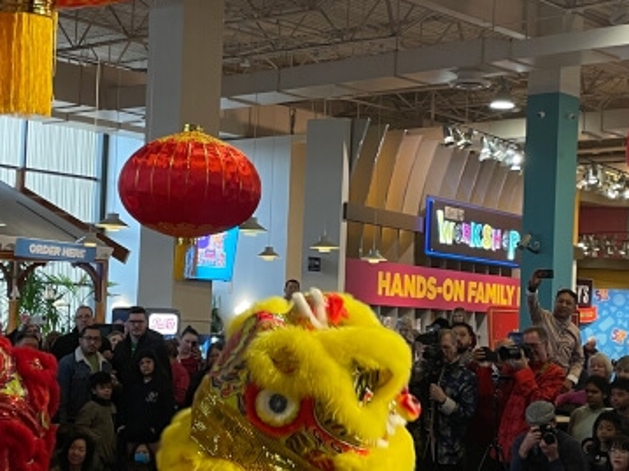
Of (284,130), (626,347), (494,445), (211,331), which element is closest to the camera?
(494,445)

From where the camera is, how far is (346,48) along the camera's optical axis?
53.2ft

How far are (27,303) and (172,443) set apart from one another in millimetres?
14164

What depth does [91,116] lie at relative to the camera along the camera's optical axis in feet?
57.4

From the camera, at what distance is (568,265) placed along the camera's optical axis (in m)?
13.0

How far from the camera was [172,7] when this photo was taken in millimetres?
10980

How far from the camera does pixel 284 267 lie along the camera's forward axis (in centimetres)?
1875

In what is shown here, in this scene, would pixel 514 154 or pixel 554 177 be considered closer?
pixel 554 177

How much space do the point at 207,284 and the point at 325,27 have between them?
475 centimetres

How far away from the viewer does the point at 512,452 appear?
20.9ft

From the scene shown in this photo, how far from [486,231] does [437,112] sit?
2.82 meters

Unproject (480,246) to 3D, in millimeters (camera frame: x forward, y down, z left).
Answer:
(20910, 189, -2935)

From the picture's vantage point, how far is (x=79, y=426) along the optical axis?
7296mm

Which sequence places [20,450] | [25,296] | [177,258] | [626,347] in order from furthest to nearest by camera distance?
1. [626,347]
2. [25,296]
3. [177,258]
4. [20,450]

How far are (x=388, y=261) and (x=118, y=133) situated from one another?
5.36m

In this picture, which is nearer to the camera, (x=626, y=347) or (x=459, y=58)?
(x=459, y=58)

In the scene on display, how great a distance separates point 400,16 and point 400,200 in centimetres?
509

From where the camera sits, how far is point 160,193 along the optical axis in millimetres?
7561

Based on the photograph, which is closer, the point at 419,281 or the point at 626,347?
the point at 419,281

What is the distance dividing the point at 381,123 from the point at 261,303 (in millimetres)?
16024

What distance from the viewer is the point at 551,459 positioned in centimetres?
615

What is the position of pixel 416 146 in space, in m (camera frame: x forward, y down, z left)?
(19.38, -1.44, -1.65)

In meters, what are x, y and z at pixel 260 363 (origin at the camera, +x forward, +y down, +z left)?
(2.68, 0.29, 0.12)
